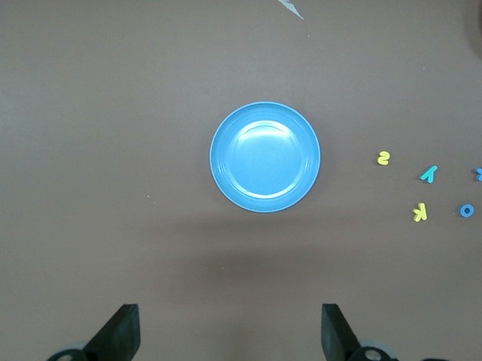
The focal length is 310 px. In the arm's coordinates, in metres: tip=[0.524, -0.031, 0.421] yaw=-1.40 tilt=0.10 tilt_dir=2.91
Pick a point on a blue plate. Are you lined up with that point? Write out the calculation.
Blue plate: pixel (265, 154)
Where the gripper would land: (254, 186)
Error right in the picture ≈ 0.021 m
Error up in the picture ≈ 0.059 m
Picture right, in the arm's axes = (cos(yaw), sin(yaw)) = (cos(-1.40), sin(-1.40)) = (0.170, -0.985)
Picture up, in the arm's axes = (-sin(yaw), cos(yaw)) = (0.985, 0.170)
Move = error right × picture right + error up × picture up = 0.021 × (0.170, -0.985) + 0.059 × (0.985, 0.170) = (0.062, -0.011) m
Goal = tip + move = (0.524, -0.031) + (0.062, -0.011) = (0.586, -0.042) m
Distance to move = √(0.062² + (-0.011)²) = 0.063 m
Lined up (within 0.02 m)? 0.063 ≥ 0.02, so no
